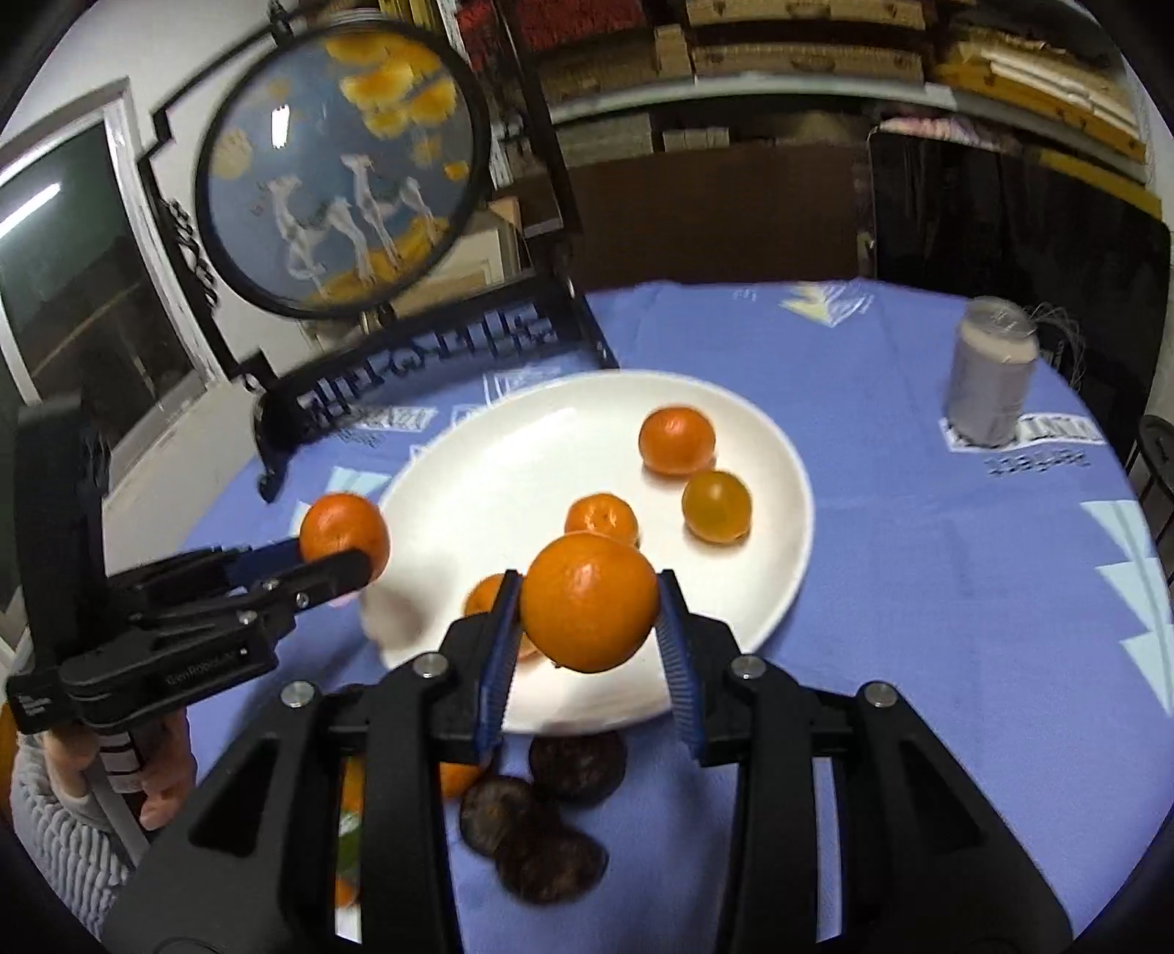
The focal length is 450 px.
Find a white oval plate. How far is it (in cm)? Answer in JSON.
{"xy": [475, 508], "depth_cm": 29.8}
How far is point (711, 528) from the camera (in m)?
0.217
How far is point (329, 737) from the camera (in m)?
0.062
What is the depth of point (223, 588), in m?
0.153
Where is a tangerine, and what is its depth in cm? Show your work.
Pixel: (588, 591)
Edge pixels: (525, 577), (650, 629)
Span in pixels = √((650 - 525)² + (629 - 577)²) = 135 px
Physical span ≈ 3.4 cm
Depth = focal length × physical span / span in pixels = 450 × 3.4 / 135 = 11.3 cm
